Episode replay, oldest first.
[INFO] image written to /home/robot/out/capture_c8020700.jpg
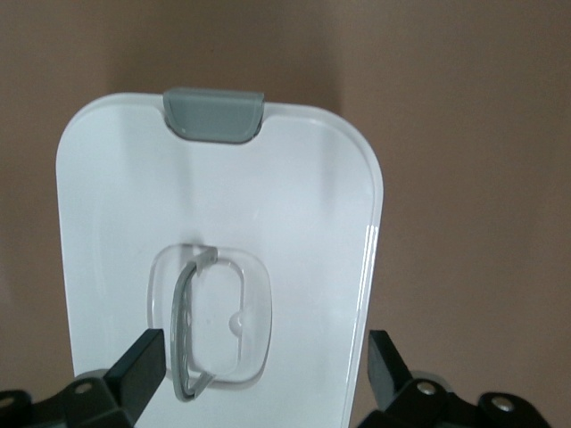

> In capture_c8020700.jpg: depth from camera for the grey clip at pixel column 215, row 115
roughly 22.0 cm
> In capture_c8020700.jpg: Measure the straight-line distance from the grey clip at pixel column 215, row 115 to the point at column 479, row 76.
roughly 28.7 cm
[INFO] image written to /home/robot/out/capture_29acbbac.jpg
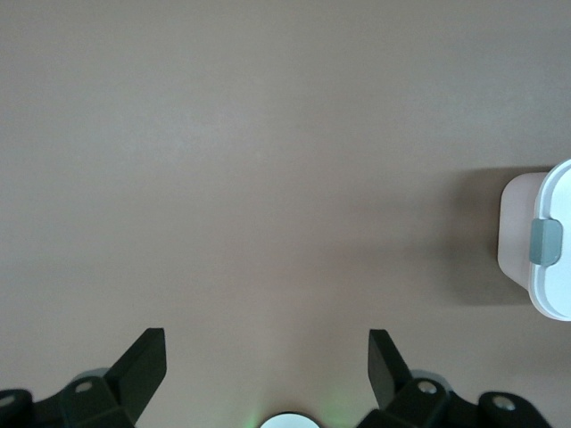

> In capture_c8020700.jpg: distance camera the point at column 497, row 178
roughly 37.5 cm
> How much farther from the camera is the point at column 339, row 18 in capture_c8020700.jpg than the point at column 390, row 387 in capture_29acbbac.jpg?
23.1 cm
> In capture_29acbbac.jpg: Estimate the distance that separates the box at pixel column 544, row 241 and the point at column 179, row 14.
roughly 67.3 cm
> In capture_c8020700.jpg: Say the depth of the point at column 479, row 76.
roughly 35.1 cm
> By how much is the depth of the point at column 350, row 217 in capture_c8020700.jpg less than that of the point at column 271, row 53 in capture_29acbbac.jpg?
35.7 cm
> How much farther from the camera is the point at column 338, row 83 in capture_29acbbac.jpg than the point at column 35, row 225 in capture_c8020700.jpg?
18.0 cm
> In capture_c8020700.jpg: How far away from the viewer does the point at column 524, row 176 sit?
roughly 37.3 cm
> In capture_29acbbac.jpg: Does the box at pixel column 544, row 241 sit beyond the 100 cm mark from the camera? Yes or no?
no
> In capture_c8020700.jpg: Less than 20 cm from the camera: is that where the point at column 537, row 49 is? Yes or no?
no
